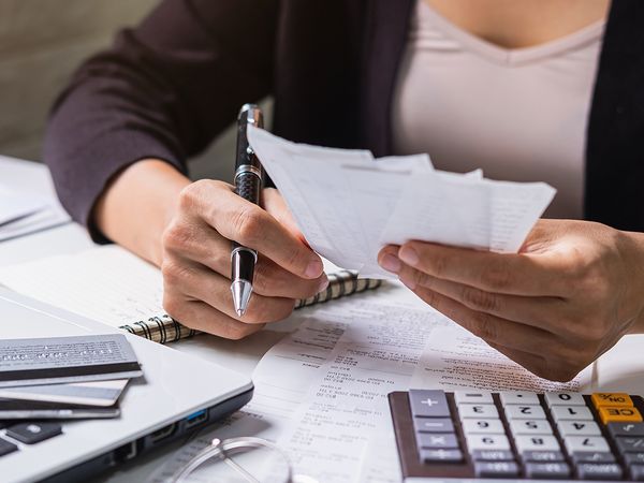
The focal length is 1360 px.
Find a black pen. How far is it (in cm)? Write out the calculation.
Position in the image: (250, 194)
Opposite edges: (239, 315), (250, 104)
Span in the image = √((250 − 239)² + (315 − 104)²) = 211 px
Physical span ≈ 13.9 cm
Distance from the camera = focal length × physical span / span in the image = 1360 × 13.9 / 211 = 89.6 cm
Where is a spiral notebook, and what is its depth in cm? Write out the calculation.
Position in the image: (179, 331)
Opposite edges: (119, 326), (381, 281)
Span in the image = √((381 − 119)² + (326 − 281)²) = 266 px
Physical span ≈ 17.2 cm
Distance from the camera = focal length × physical span / span in the image = 1360 × 17.2 / 266 = 87.9 cm
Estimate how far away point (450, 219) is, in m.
0.751
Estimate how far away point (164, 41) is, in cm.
126.6
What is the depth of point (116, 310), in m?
0.910
